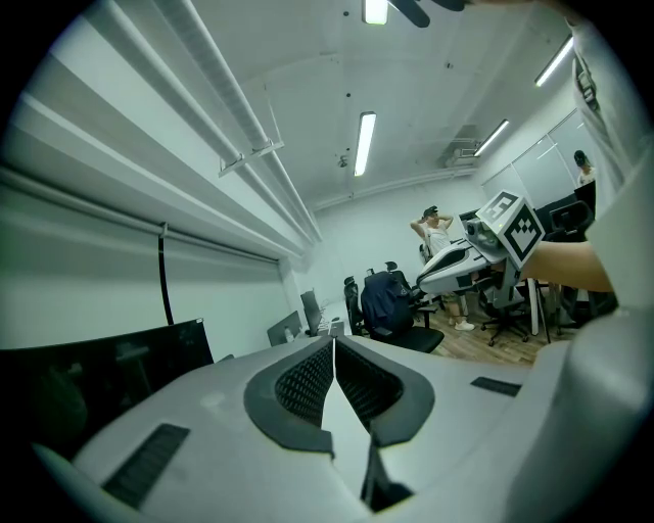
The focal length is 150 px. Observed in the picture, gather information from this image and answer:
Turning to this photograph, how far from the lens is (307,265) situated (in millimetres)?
3305

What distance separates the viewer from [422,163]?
10.960ft

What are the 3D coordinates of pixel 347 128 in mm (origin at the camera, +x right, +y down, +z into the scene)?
(285, -2127, 1999)

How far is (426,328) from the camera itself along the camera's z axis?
138.8 centimetres

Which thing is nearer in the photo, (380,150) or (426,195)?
(380,150)

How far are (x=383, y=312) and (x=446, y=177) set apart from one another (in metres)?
4.161

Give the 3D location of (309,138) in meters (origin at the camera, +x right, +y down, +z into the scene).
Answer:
(-0.324, -1.913, 2.012)

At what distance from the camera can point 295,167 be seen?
2.504m

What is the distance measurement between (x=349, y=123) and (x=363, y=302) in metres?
2.616

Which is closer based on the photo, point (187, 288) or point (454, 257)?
point (454, 257)

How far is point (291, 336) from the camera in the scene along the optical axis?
3.921ft

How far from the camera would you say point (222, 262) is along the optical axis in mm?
1147

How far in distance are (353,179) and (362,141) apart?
5.237 feet

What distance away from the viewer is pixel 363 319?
5.308 feet

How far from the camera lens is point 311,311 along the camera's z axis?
1.337 meters

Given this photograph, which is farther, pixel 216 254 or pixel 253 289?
pixel 253 289

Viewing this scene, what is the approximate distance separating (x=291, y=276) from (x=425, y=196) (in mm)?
3717

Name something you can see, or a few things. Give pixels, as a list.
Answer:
- person (433, 230)
